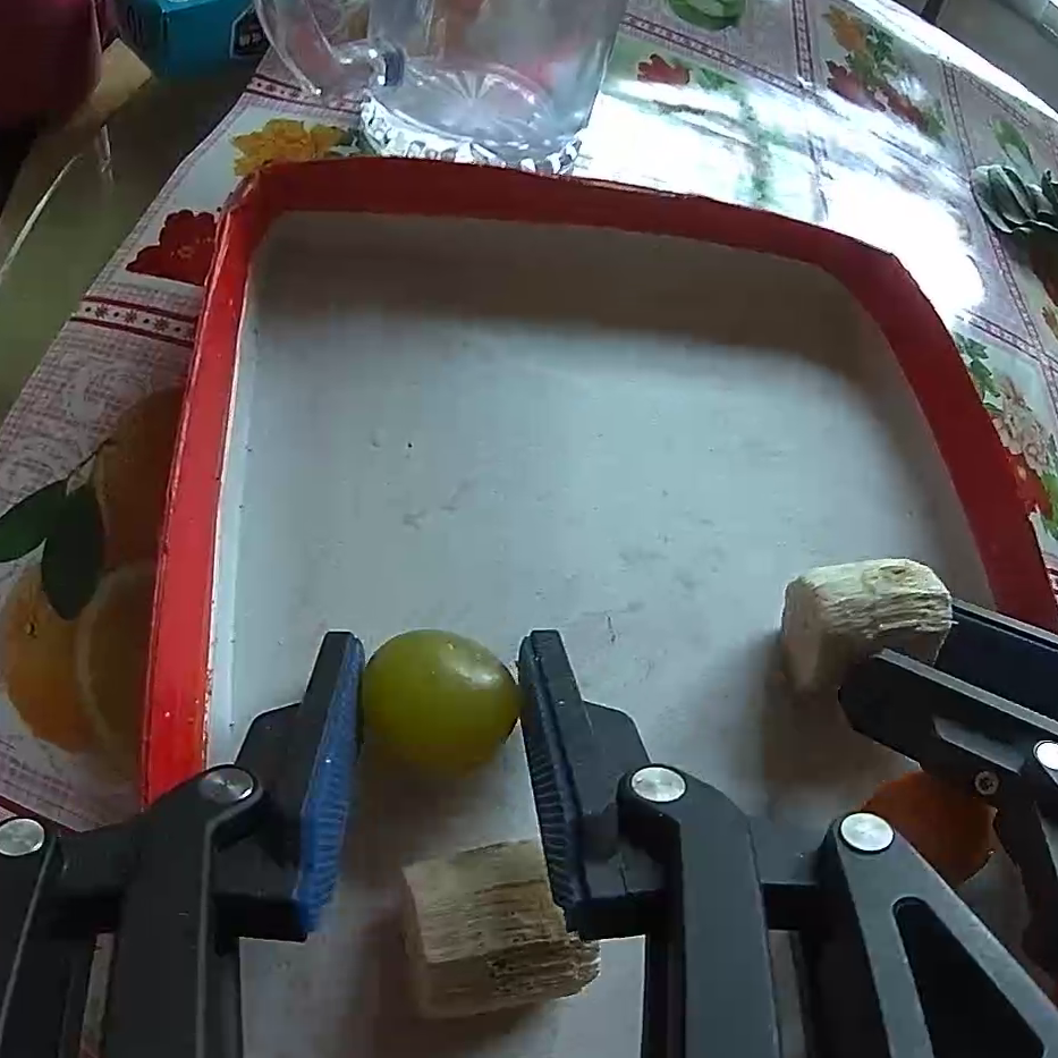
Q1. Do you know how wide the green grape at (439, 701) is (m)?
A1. Around 0.027 meters.

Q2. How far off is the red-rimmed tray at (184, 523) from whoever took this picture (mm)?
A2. Around 113 millimeters.

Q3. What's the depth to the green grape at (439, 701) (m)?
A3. Around 0.109 meters.

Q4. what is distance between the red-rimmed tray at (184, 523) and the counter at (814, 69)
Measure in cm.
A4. Around 37.6 centimeters.

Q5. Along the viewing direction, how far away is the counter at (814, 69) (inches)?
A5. Around 11.4 inches.

